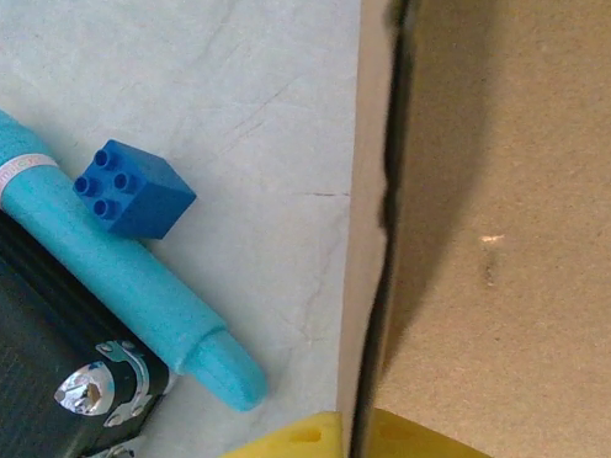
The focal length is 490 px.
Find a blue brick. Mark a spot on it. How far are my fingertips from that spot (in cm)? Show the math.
Where the fingertips would meet: at (350, 438), depth ≈ 9.3 cm
Blue brick: at (133, 187), depth ≈ 21.8 cm
Forward = object depth − fingertip depth = 21.8 − 9.3 = 12.5 cm
Right of the fingertips ≈ -9.7 cm
Down from the fingertips ≈ -6.6 cm
Distance = √(forward² + right² + down²) = √(12.5² + (-9.7)² + (-6.6)²) = 17.1 cm
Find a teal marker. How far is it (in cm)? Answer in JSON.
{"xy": [121, 266], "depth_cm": 22.7}
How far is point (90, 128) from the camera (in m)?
0.277
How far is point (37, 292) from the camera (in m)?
0.215
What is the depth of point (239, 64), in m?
0.249
